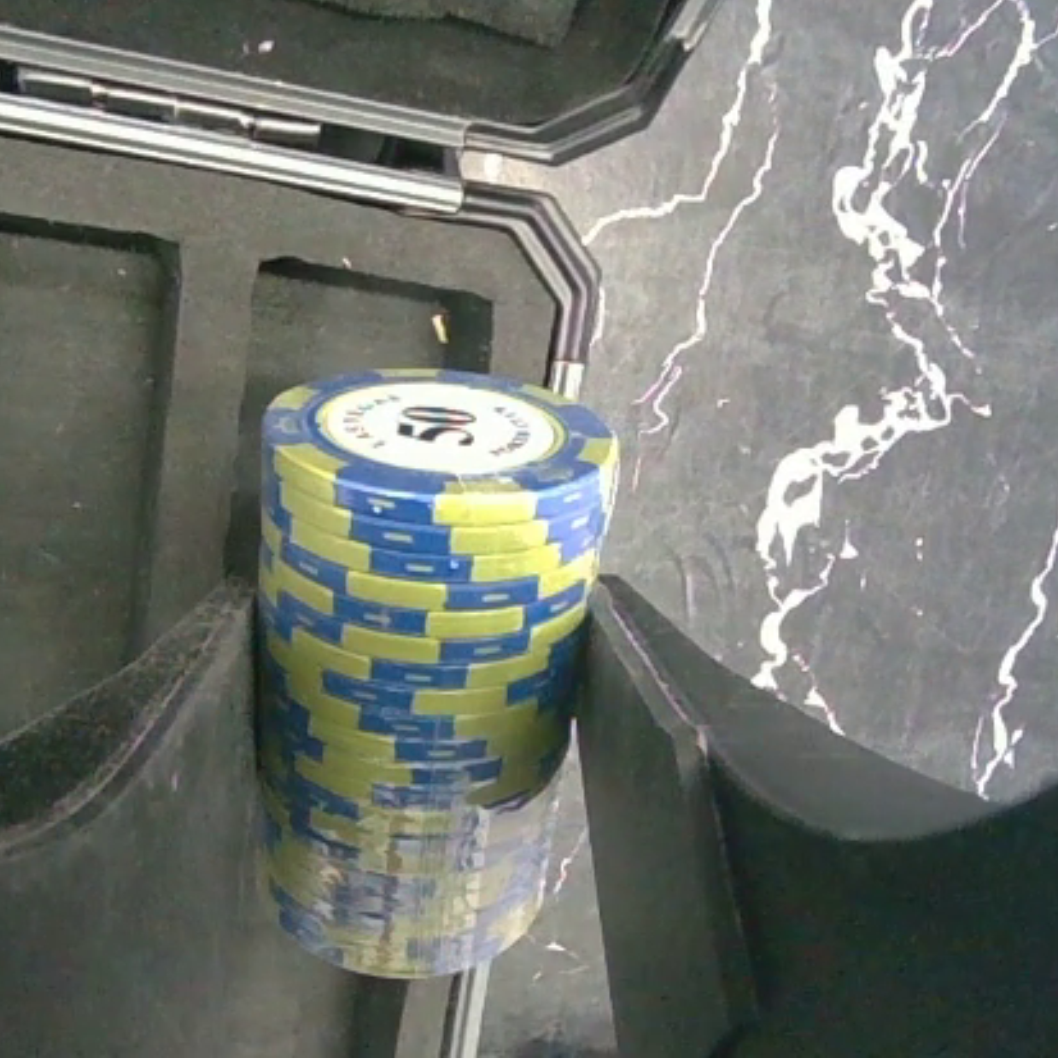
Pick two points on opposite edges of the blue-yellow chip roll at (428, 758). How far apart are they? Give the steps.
Physical size ~ 7.6 cm
Endpoints: (420, 978), (443, 371)
Size in the image = sqrt((443 - 420)**2 + (978 - 371)**2) = 607 px
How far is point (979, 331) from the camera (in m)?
0.28
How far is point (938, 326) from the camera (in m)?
0.28
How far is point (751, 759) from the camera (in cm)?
8.2
